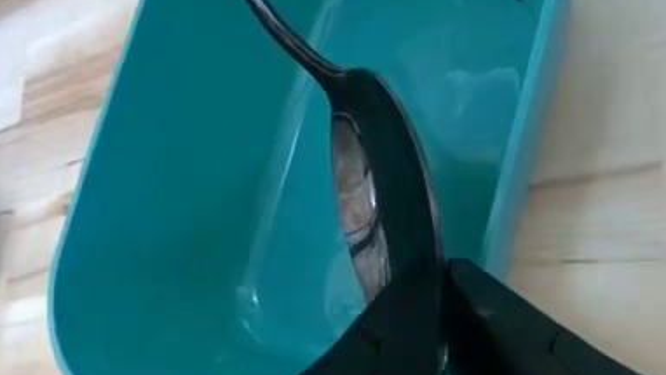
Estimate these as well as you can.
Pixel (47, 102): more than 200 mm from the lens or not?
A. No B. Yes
B.
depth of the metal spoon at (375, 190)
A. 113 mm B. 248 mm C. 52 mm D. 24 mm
A.
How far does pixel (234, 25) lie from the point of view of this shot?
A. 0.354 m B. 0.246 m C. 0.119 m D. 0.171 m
D.
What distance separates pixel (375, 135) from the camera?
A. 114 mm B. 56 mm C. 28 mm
A.
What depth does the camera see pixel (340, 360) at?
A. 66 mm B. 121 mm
A.
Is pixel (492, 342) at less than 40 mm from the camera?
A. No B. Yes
A.
